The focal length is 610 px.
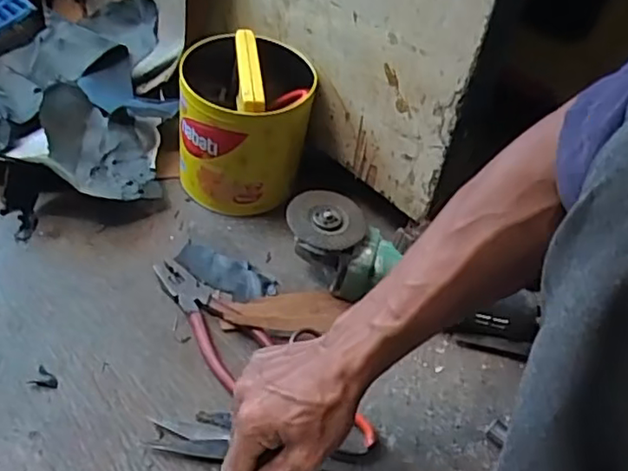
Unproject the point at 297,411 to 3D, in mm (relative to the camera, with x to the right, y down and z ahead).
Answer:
(-11, 120, 424)

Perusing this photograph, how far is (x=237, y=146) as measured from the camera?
2.073 ft

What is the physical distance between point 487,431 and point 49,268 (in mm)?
466

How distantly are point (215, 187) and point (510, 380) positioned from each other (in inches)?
14.45

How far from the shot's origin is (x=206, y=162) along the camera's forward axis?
661 mm

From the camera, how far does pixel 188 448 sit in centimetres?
52.0

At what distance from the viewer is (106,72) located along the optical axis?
0.78 metres

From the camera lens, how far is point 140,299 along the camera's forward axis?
621 millimetres

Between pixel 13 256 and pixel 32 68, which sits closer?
pixel 13 256

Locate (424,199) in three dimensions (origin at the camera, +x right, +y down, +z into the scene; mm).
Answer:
(116, -38, 651)

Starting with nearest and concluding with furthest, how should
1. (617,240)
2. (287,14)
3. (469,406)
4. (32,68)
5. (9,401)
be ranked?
1. (617,240)
2. (9,401)
3. (469,406)
4. (287,14)
5. (32,68)

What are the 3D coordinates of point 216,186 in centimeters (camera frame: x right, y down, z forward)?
(-11.1, -5.6, 68.1)

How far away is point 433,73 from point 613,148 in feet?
1.15

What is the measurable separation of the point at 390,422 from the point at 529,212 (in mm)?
268

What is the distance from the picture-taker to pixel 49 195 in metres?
0.69

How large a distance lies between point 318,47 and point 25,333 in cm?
42.0

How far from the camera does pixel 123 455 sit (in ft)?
1.70

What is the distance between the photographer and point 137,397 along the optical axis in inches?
21.71

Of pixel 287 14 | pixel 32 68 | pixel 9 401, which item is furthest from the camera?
pixel 32 68

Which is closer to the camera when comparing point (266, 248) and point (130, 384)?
point (130, 384)

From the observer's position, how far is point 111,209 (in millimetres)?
682

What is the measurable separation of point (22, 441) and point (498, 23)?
53.8 cm
